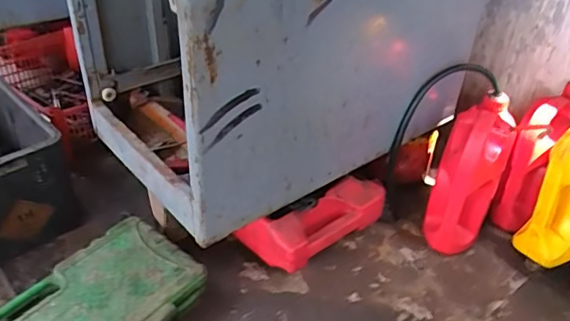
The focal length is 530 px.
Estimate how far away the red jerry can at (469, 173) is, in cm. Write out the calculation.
Edges: (502, 92), (443, 254)
True size ≈ 34.1 cm
Size in pixels = √((502 - 443)² + (254 - 92)²) = 172 px
Distance = focal length × true size / size in pixels = 530 × 34.1 / 172 = 105.1 cm
